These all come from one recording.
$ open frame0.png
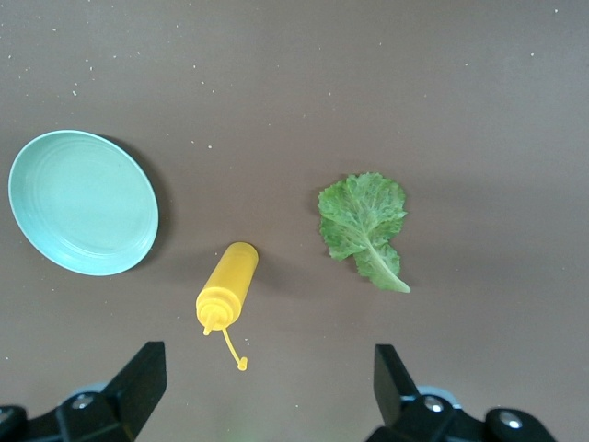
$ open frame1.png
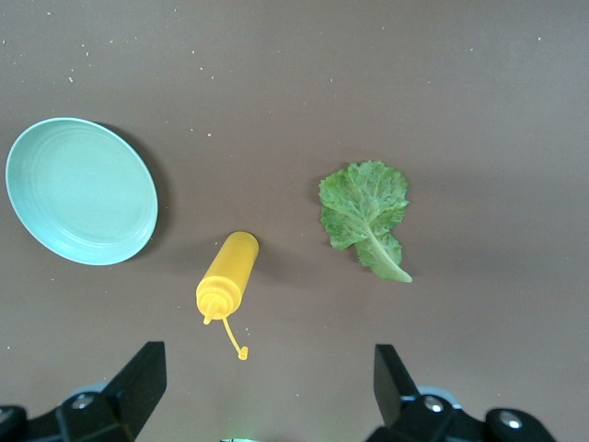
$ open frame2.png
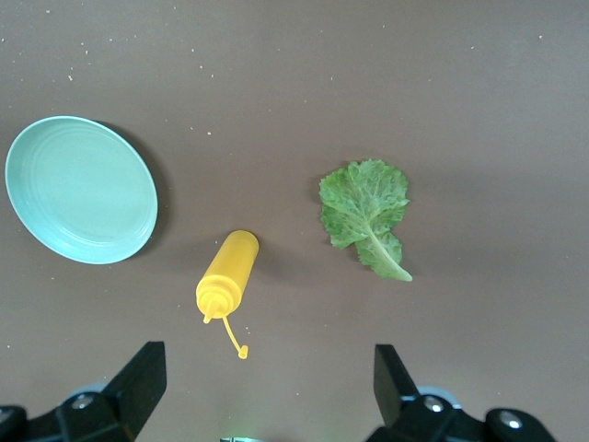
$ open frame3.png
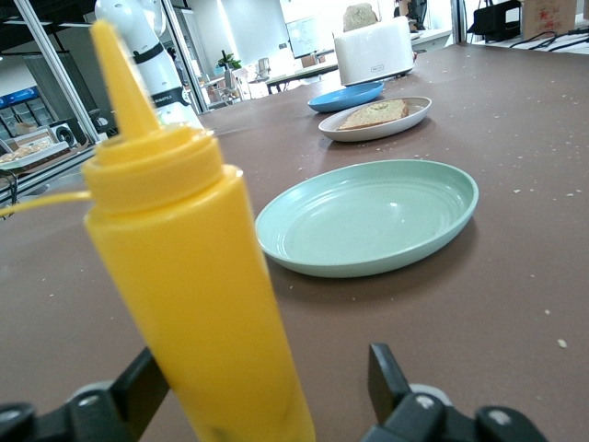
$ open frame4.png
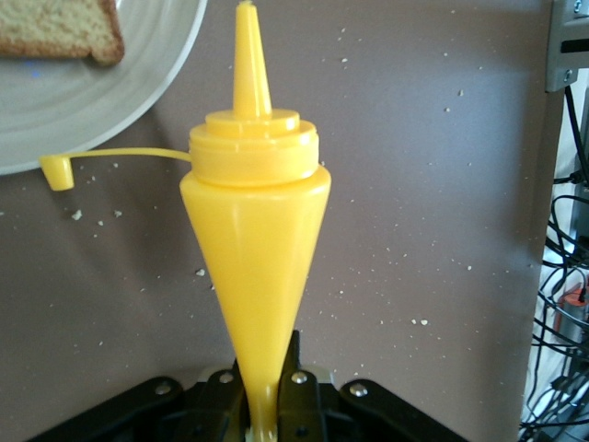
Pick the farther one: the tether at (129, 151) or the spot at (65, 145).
tether at (129, 151)
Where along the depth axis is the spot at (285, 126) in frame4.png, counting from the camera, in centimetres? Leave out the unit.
10.3
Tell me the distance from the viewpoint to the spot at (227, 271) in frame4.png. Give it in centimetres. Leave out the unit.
10.4
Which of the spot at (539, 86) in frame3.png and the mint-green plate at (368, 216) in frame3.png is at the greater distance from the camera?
spot at (539, 86) in frame3.png
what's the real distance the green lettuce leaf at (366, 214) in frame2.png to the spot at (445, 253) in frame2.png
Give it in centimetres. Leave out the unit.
13.3
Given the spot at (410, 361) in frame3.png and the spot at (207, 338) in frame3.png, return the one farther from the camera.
spot at (410, 361) in frame3.png
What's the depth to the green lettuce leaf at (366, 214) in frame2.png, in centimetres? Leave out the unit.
45.0
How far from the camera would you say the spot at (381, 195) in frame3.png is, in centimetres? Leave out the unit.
37.3
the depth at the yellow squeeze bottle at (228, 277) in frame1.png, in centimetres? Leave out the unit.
37.2
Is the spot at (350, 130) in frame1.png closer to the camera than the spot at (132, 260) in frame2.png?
yes
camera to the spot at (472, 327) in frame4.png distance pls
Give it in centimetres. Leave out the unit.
42.4
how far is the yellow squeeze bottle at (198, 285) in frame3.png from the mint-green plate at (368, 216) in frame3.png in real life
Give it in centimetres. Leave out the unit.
26.6
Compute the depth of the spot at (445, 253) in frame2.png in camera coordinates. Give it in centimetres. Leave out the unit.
48.7
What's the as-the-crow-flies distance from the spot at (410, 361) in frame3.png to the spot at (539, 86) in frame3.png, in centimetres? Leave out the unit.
62.8
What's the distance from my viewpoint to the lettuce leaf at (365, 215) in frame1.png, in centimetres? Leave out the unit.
45.1
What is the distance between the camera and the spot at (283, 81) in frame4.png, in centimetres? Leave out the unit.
21.4
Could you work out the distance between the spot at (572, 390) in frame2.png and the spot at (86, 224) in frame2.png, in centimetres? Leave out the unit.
77.8
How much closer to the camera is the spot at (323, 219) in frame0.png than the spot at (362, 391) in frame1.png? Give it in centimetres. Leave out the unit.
11.1
